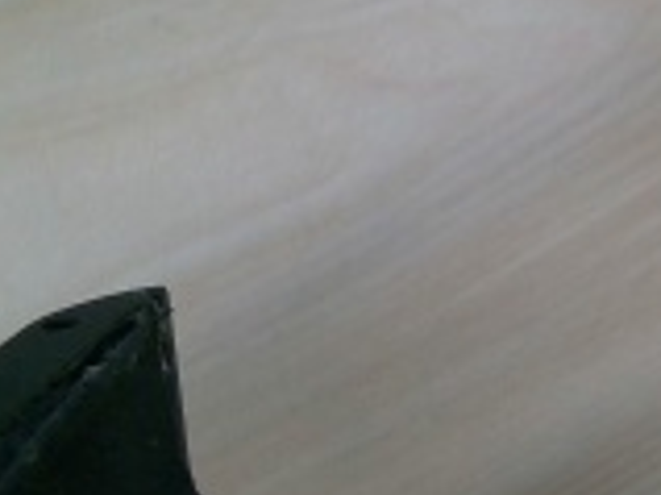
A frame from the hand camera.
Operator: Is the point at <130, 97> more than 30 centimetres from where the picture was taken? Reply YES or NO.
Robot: NO
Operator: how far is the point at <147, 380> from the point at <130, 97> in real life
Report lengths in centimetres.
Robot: Roughly 10.2 centimetres.
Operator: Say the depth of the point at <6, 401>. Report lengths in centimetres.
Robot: Around 7.6 centimetres.
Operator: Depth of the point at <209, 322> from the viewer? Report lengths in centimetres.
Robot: I'd say 16.7 centimetres.
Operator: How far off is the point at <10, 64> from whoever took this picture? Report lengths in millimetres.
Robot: Its depth is about 186 millimetres.
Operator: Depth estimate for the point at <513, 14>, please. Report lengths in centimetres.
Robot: I'd estimate 17.8 centimetres.
